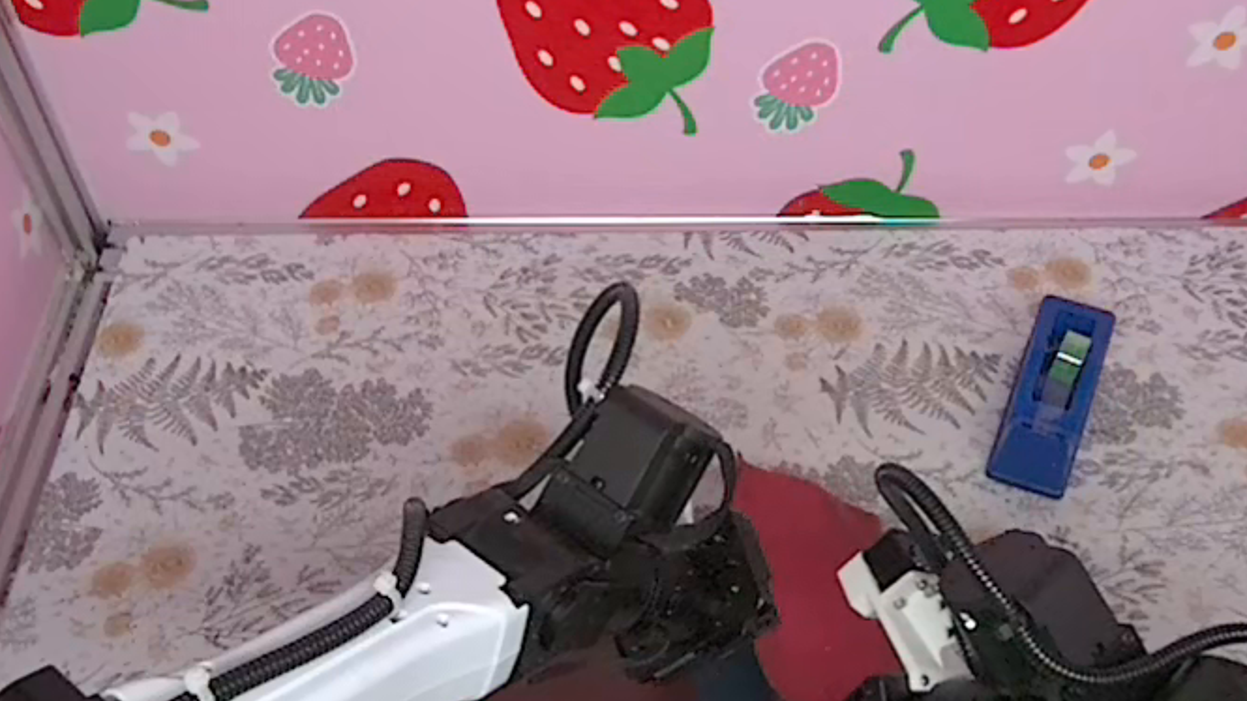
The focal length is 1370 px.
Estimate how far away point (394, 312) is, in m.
1.184
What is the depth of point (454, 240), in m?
1.241
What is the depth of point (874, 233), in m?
1.249
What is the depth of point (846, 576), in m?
0.786
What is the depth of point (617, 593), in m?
0.660
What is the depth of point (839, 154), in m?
1.221
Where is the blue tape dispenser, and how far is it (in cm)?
(1041, 426), 102.0 cm
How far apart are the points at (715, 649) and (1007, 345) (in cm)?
49.5
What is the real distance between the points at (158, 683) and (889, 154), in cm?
88.0
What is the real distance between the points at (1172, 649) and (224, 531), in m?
0.703
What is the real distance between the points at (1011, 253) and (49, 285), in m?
0.876
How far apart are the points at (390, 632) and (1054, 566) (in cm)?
30.5
